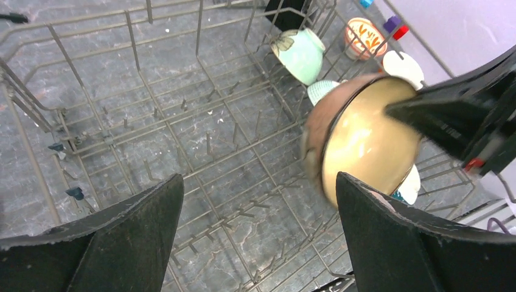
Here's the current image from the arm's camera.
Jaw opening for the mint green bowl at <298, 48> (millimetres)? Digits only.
96
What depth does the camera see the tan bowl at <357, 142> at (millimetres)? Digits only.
275
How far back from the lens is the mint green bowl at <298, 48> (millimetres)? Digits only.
456
